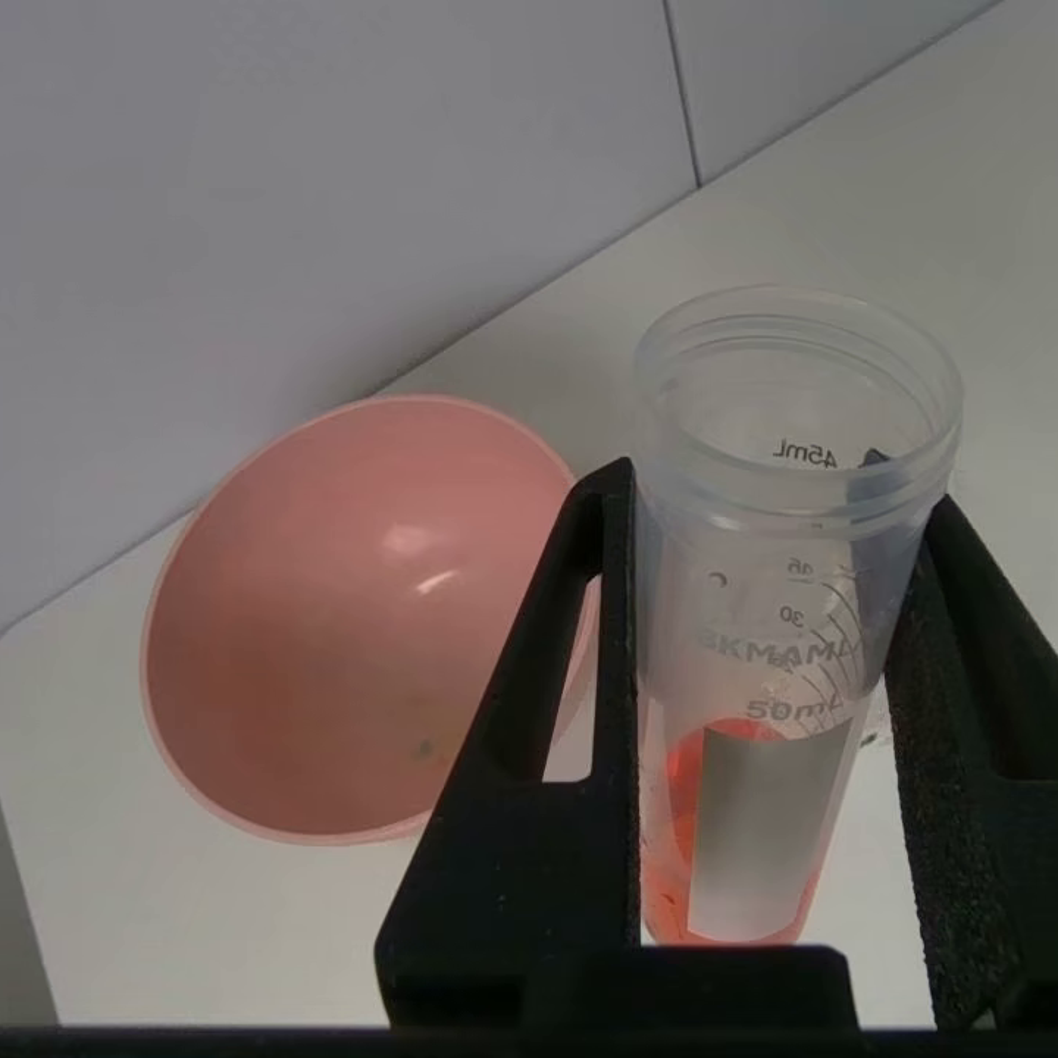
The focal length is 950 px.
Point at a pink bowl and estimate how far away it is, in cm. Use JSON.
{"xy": [348, 570], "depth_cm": 35.9}
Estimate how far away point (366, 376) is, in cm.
42.3
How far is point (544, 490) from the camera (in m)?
0.319
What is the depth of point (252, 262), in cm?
34.9
